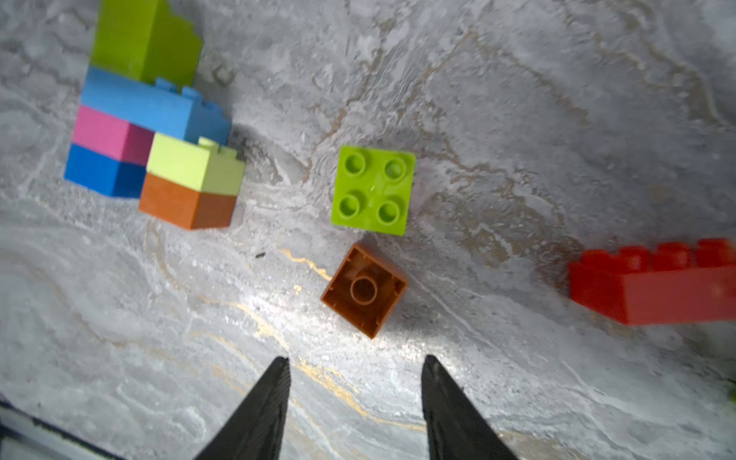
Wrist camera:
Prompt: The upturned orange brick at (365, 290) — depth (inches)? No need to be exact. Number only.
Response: 5

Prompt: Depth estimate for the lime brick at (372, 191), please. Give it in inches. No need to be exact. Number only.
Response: 4

